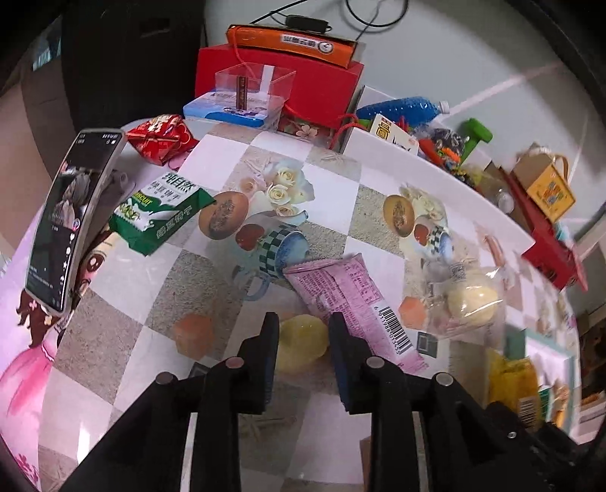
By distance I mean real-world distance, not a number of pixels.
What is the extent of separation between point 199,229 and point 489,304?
26.1 cm

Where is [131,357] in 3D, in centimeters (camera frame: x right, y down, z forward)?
(-11.5, 6.5, 11.5)

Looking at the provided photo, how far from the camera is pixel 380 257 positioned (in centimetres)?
20.3

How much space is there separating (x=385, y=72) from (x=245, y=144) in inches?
17.26

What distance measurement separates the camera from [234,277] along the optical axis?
0.535 ft

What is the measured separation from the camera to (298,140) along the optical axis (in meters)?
0.25

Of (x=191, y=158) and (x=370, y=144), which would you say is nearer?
(x=191, y=158)

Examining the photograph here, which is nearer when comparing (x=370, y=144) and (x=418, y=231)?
(x=418, y=231)

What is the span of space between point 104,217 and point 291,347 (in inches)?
7.97

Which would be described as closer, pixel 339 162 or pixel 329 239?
pixel 329 239

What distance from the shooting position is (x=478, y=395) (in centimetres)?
15.1

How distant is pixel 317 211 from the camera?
0.684 feet

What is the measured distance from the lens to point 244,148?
0.22 metres

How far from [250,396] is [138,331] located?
0.11 m

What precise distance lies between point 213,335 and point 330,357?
0.08 m

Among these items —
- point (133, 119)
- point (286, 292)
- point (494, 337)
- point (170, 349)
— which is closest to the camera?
point (170, 349)

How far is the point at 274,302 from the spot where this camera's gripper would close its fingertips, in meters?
0.04

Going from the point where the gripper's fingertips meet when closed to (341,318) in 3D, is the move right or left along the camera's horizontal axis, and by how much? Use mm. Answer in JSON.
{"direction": "right", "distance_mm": 20}

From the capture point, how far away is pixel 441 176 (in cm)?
26.5

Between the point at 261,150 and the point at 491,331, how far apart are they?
1.075 feet

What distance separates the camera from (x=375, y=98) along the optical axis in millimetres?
442

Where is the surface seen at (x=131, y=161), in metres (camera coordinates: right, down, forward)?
(-0.195, -0.113, 0.197)

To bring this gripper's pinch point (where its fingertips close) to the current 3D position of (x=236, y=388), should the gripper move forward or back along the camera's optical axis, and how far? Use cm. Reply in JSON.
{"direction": "back", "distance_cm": 6.1}

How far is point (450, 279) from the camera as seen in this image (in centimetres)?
17.6

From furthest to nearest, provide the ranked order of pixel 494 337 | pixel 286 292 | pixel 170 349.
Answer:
pixel 494 337 > pixel 286 292 > pixel 170 349

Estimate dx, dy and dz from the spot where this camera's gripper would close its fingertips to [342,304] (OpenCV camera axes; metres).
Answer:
(0.024, -0.008, 0.006)

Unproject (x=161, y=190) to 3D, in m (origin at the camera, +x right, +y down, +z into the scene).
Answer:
(-0.110, -0.055, 0.154)
